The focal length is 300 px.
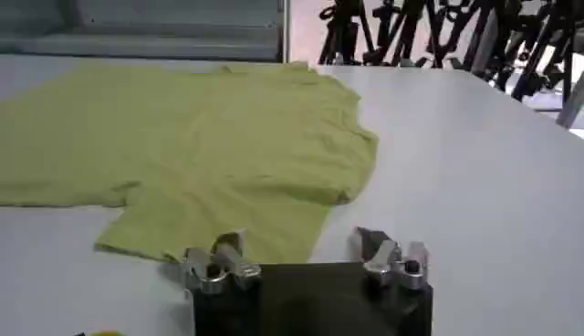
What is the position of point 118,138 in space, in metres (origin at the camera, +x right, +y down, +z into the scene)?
(-0.207, -0.041, 0.351)

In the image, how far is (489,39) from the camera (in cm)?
116.5

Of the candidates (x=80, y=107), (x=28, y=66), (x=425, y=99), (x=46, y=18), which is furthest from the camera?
(x=46, y=18)

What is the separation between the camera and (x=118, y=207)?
25.6 cm

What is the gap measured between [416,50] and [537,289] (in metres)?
1.345

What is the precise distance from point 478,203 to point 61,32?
5.122ft

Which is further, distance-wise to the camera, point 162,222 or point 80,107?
point 80,107

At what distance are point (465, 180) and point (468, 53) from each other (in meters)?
1.158

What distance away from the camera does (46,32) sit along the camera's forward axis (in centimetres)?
116.7

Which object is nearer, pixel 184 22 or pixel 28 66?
pixel 28 66

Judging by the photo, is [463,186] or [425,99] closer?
[463,186]

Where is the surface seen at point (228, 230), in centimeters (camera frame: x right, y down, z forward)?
(-5.1, 4.3, 23.2)

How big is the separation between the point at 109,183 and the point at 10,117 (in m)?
0.237

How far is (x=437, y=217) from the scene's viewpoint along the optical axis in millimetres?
255

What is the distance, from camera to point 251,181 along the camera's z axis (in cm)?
28.2

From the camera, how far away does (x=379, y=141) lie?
0.366m

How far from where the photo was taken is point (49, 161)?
307 millimetres

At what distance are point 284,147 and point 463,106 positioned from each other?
319 mm

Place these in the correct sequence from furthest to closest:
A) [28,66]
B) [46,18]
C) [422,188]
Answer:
[46,18] > [28,66] > [422,188]

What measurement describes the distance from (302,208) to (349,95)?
0.284m

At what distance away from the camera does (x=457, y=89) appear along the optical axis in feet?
1.798

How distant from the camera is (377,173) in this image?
30.7cm

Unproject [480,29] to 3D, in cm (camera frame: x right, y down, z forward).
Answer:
(71.7, -55.8, 116.0)
